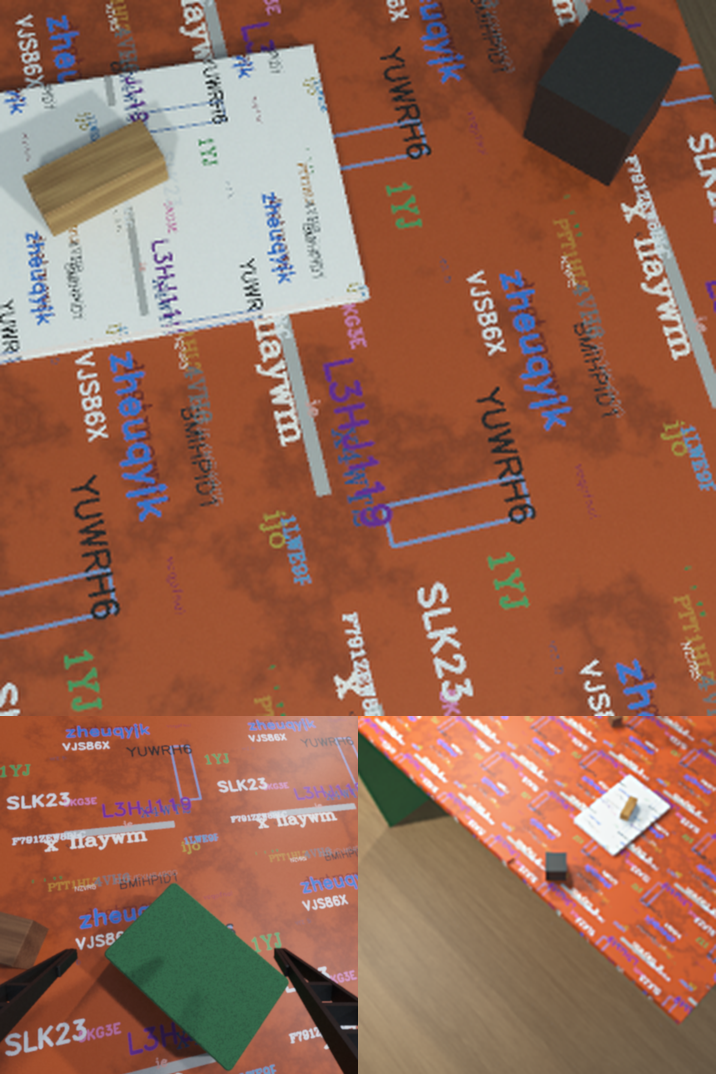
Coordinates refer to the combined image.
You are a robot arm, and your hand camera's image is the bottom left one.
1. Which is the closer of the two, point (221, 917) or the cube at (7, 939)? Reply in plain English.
Looking at point (221, 917) and the cube at (7, 939), the camera sits closer to the cube at (7, 939).
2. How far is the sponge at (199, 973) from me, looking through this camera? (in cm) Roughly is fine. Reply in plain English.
The camera sees the sponge at (199, 973) at a depth of 18 cm.
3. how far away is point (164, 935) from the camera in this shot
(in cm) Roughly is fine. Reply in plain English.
The camera sees point (164, 935) at a depth of 19 cm.
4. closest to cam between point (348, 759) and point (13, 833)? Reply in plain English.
Between point (348, 759) and point (13, 833), the one more in the foreground is point (13, 833).
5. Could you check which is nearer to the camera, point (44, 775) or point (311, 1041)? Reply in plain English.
In the depth comparison of point (44, 775) and point (311, 1041), the closer one is point (311, 1041).
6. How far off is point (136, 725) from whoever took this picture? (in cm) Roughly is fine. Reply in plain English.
Point (136, 725) has a depth from the camera of 29 cm.
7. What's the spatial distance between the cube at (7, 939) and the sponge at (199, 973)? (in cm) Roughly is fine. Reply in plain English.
The direct distance between the cube at (7, 939) and the sponge at (199, 973) works out to 12 cm.
